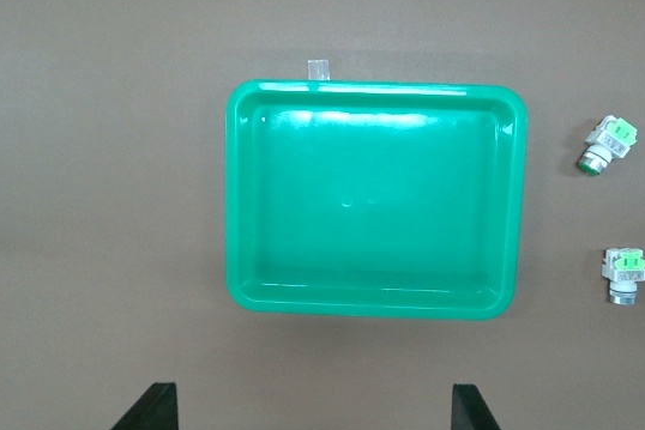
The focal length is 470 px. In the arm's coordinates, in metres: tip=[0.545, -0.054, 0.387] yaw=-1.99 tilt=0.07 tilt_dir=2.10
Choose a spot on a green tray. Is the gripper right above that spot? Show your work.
Green tray: at (372, 213)
Where the gripper would land: (351, 221)
Gap right in the image ≈ 0.025 m
Gap up in the image ≈ 0.009 m
Image right, in the arm's axes = (cos(yaw), sin(yaw)) = (cos(-1.99), sin(-1.99)) = (-0.407, -0.913)
Image up, in the arm's axes = (-sin(yaw), cos(yaw)) = (0.913, -0.407)
Move = gap right × image right + gap up × image up = 0.025 × (-0.407, -0.913) + 0.009 × (0.913, -0.407) = (-0.002, -0.026) m
Goal = tip + move = (0.545, -0.054) + (-0.002, -0.026) = (0.543, -0.080) m
Length of the move = √((-0.002)² + (-0.026)²) = 0.026 m
Lined up (within 0.02 m)? 0.026 ≥ 0.02, so no
